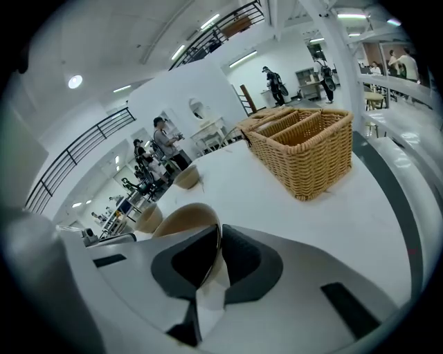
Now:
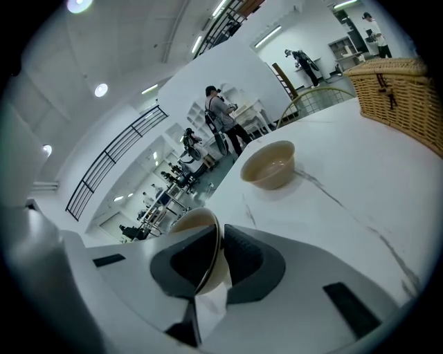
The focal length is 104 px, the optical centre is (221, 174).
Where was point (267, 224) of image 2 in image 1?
[179, 204]
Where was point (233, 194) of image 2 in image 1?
[172, 193]
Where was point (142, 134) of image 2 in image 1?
[107, 136]
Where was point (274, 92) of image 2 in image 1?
[235, 112]
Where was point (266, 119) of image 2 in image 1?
[225, 135]
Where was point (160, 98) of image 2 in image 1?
[130, 100]
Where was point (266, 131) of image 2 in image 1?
[225, 145]
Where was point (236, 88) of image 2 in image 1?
[203, 104]
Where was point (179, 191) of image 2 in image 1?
[141, 199]
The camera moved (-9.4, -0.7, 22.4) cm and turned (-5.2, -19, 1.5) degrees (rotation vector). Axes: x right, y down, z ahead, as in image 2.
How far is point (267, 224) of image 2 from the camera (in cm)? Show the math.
Match in image 1: (179, 204)
Lens distortion: too large to triangulate
Depth by eye ≈ 14.5 cm
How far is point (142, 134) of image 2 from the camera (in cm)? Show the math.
Match in image 1: (107, 136)
Lens distortion: too large to triangulate
Depth by eye ≈ 362.5 cm
